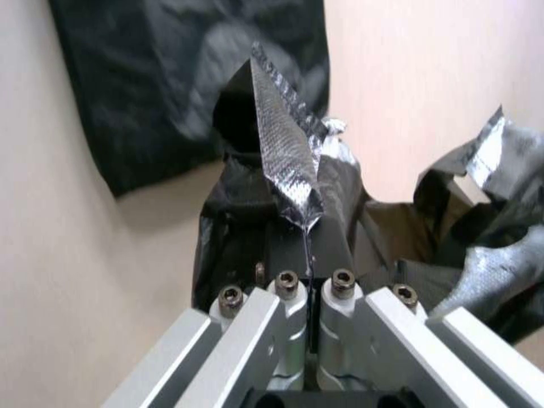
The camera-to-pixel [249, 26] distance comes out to 327 mm.
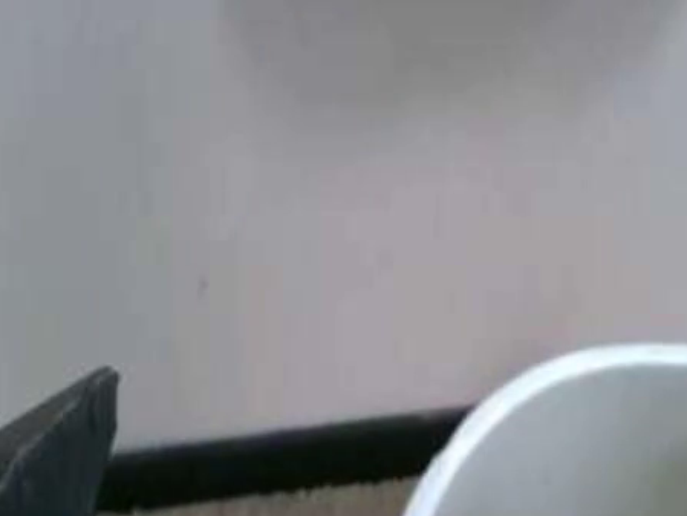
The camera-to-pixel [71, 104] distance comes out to 474 mm.
